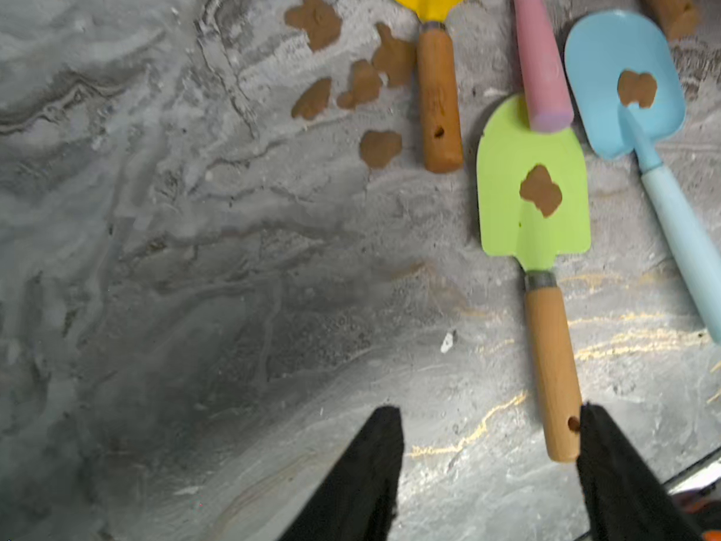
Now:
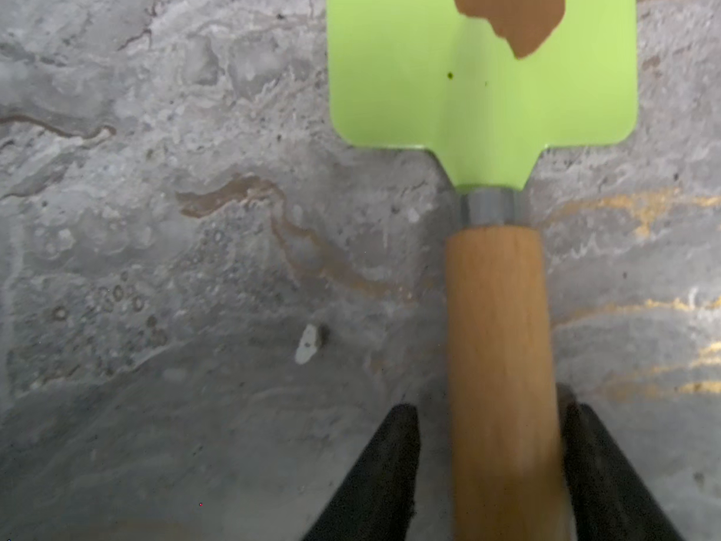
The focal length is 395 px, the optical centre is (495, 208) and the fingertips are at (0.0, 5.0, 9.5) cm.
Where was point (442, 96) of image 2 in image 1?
[517, 233]
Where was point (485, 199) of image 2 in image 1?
[539, 276]
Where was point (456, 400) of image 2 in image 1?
[532, 366]
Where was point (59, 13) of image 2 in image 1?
[311, 175]
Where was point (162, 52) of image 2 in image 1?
[372, 200]
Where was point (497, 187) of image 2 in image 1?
[543, 271]
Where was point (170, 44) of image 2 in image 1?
[377, 196]
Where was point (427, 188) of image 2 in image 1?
[504, 270]
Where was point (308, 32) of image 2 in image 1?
[449, 197]
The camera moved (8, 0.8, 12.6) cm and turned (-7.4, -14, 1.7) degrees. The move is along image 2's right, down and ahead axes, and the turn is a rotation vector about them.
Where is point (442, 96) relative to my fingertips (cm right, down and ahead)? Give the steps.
In image 1: (517, 233)
Lens distortion: small
Without the rotation = (517, 233) rotated by (7.4, 14, -1.7) degrees = (617, 179)
Shift in x = 617 - 442 = 175 px
Pixels from centre = 617 - 495 = 122 px
Depth = (focal length · move right - pixels from centre · move ahead) / shift = (395 · 8 - 122 · 12.6) / 175 = (3160 - 1537.2) / 175 = 1622.8 / 175 = 9.3 cm
Right of the camera = (x - centre x) · depth / focal length = (442 - 495) · 9.3 / 395 = -1.2 cm
Down from the camera = (y - centre y) · depth / focal length = (96 - 208) · 9.3 / 395 = -2.6 cm
From the fingertips = (right, down, depth) - fingertips = (-1.2, -2.6, 9.3) - (0.0, 5.0, 9.5) = (-1.2, -7.6, -0.2) cm
Between the fingers? no
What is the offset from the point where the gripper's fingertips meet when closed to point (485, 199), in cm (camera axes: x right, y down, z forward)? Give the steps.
In image 1: (539, 276)
Lens distortion: small
Without the rotation = (539, 276) rotated by (7.4, 14, -1.7) degrees = (642, 224)
Shift in x = 642 - 485 = 157 px
Pixels from centre = 642 - 495 = 147 px
Depth = (focal length · move right - pixels from centre · move ahead) / shift = (395 · 8 - 147 · 12.6) / 157 = (3160 - 1852.2) / 157 = 1307.8 / 157 = 8.3 cm
Right of the camera = (x - centre x) · depth / focal length = (485 - 495) · 8.3 / 395 = -0.2 cm
Down from the camera = (y - centre y) · depth / focal length = (199 - 208) · 8.3 / 395 = -0.2 cm
From the fingertips = (right, down, depth) - fingertips = (-0.2, -0.2, 8.3) - (0.0, 5.0, 9.5) = (-0.2, -5.2, -1.2) cm
Between the fingers? no
